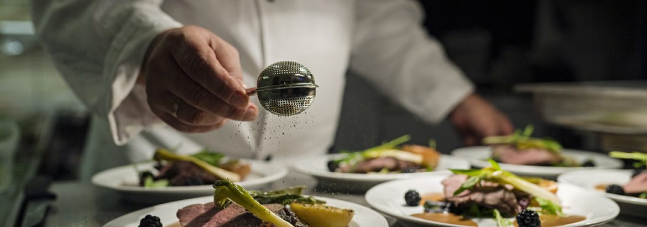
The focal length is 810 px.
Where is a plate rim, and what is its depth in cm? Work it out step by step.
Pixel: (195, 188)
Opposite edges: (92, 184), (286, 174)
Span in the image = sqrt((286 - 92)**2 + (184 - 174)**2) = 194 px
Real span ~ 26.8 cm
Distance from the camera = focal length * real span / span in the image = 810 * 26.8 / 194 = 111.9 cm
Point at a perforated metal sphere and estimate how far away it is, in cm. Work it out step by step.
Pixel: (286, 88)
Opposite edges: (256, 89), (318, 86)
Span in the image = sqrt((318 - 256)**2 + (89 - 86)**2) = 62 px
Real span ~ 6.5 cm
Distance from the camera = focal length * real span / span in the image = 810 * 6.5 / 62 = 84.9 cm
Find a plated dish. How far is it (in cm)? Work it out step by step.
Pixel: (163, 192)
Opposite edges: (95, 185), (286, 173)
Span in the image = sqrt((286 - 95)**2 + (185 - 173)**2) = 191 px
Real span ~ 27.3 cm
Distance from the camera = focal length * real span / span in the image = 810 * 27.3 / 191 = 115.8 cm
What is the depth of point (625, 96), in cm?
137.7
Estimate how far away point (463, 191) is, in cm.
104.9
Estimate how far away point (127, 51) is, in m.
1.00
